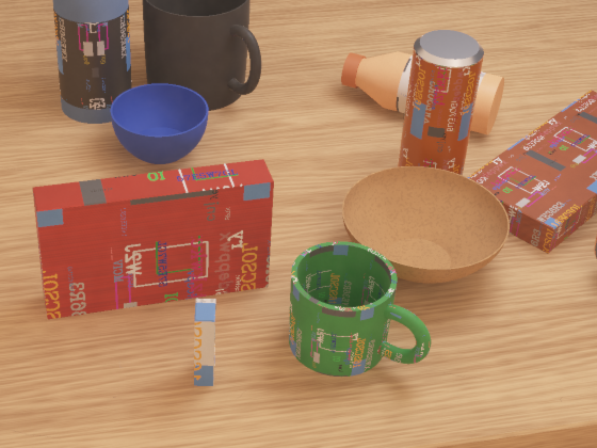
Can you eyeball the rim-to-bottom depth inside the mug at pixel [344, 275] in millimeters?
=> 54
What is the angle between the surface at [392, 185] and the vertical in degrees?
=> 30
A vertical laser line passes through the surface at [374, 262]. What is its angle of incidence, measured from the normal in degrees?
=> 88
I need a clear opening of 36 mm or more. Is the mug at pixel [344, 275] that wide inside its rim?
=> Yes
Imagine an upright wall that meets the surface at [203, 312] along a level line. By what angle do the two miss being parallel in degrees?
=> 90
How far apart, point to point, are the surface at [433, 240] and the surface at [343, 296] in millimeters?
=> 111
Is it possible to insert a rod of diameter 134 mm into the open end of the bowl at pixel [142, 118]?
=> No
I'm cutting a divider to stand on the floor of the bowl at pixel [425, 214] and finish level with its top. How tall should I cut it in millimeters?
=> 42
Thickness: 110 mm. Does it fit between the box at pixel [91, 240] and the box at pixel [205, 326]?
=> No
